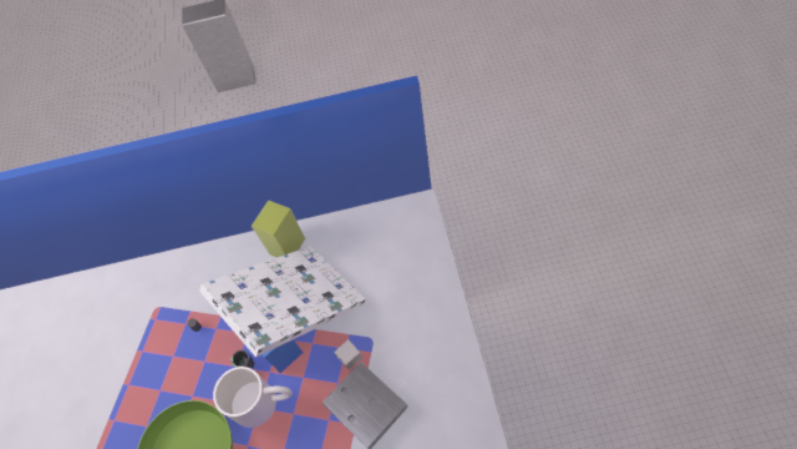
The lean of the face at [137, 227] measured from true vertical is 0°.
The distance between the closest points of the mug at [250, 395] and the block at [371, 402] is 4.9 centimeters.
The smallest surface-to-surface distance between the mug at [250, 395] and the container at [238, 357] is 1.6 centimeters.
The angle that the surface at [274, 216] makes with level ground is 1°.
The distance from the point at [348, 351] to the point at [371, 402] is 9.0 centimeters.
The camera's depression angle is 59°.
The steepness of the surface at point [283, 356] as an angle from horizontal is 90°.
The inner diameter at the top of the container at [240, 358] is 2.5 centimeters.
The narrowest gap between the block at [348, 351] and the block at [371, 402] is 0.9 centimeters.
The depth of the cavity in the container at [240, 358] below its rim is 2.9 centimeters.
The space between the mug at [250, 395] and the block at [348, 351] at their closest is 9.0 centimeters.
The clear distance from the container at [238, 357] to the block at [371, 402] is 14.1 centimeters.
